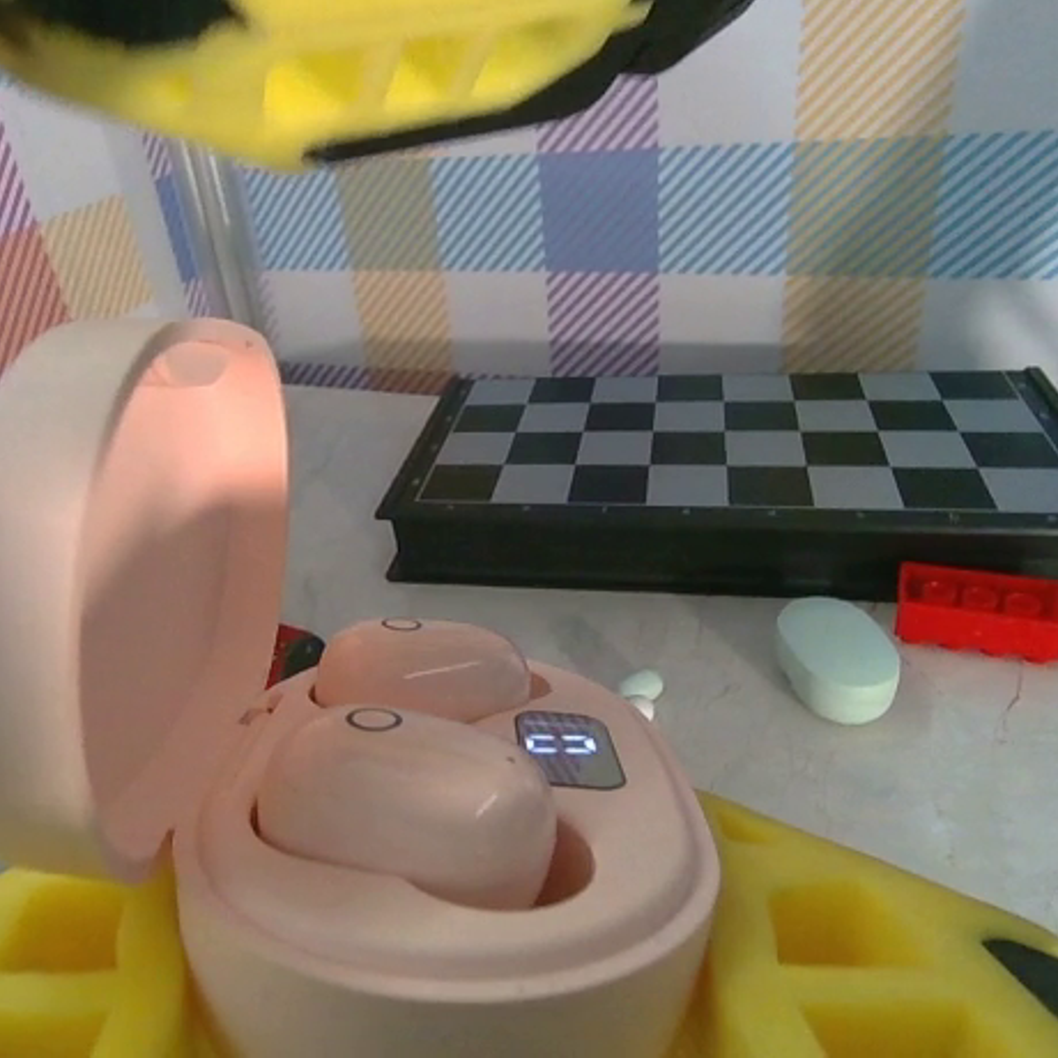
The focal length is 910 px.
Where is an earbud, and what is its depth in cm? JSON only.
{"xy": [433, 803], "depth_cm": 5.8}
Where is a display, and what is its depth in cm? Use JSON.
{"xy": [571, 746], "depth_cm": 7.7}
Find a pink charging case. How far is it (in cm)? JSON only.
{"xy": [116, 534], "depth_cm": 6.8}
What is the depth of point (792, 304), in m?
0.63
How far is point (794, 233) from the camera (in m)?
0.60
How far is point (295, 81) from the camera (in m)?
0.09
